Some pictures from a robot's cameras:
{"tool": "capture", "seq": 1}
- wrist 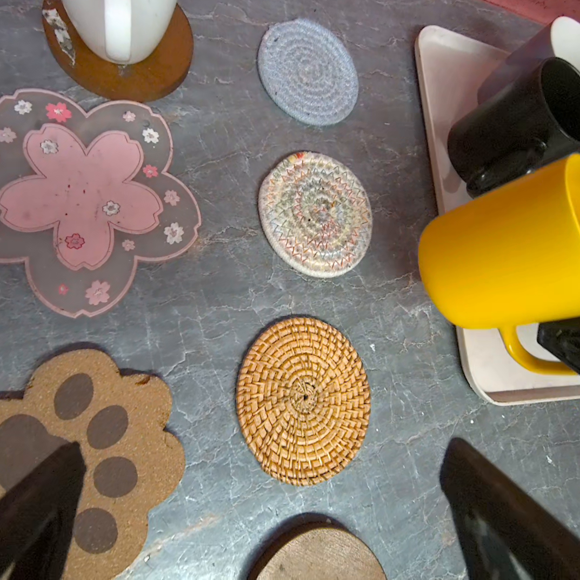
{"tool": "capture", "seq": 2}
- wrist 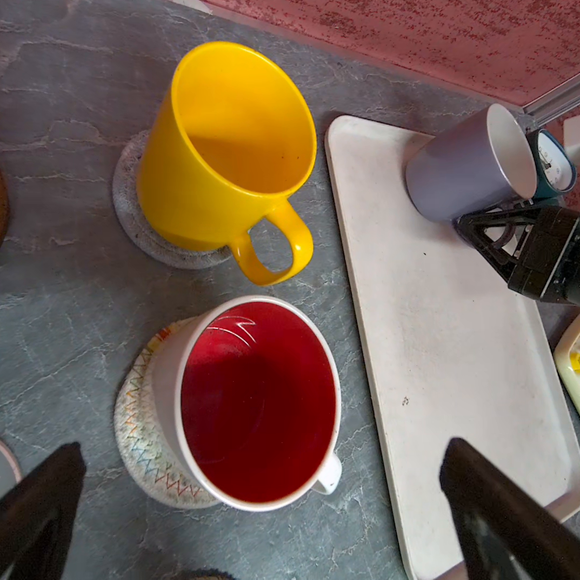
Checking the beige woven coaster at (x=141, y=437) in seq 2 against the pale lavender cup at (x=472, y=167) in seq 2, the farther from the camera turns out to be the pale lavender cup.
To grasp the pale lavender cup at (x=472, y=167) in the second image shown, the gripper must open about 0.078 m.
